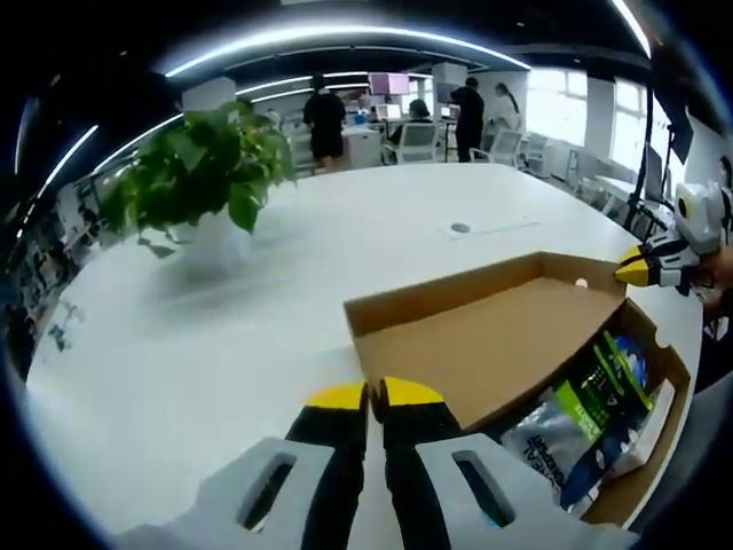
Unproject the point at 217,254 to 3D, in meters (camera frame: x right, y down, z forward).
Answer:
(-0.282, -0.032, 0.364)

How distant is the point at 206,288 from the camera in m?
0.358

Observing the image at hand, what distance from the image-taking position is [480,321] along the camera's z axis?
8.65 inches

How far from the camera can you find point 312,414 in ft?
0.255

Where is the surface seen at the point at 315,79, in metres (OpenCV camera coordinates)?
(-0.685, -2.215, 2.058)

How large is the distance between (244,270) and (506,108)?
3.415 m

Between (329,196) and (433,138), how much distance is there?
7.357ft

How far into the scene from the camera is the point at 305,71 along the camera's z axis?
409.2 centimetres

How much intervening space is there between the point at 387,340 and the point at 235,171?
0.323m

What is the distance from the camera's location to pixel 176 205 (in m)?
0.242

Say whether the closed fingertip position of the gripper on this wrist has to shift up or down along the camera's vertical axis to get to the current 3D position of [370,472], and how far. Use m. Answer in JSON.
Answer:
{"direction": "down", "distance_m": 0.116}

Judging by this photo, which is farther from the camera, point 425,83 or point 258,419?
point 425,83

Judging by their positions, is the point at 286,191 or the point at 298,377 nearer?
the point at 298,377

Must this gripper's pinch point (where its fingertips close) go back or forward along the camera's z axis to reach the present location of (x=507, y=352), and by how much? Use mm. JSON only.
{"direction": "forward", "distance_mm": 39}

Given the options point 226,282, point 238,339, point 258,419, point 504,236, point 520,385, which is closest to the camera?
point 520,385

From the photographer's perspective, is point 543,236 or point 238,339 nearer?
point 238,339

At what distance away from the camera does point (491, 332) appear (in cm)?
19.5

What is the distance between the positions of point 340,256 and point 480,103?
3.226 meters

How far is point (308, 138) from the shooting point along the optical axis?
8.473 feet

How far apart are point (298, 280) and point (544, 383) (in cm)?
34.2

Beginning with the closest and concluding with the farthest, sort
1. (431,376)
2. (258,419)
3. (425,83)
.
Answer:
(431,376)
(258,419)
(425,83)

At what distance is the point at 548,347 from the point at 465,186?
0.664 metres

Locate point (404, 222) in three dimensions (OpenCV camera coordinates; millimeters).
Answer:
(62, -105, 499)

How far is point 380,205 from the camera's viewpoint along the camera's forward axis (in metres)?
0.584

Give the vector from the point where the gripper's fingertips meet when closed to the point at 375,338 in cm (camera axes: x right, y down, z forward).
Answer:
(0.2, 1.4, 10.7)

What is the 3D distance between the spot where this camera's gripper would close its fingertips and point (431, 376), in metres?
0.060

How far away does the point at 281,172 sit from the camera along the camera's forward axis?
15.72 inches
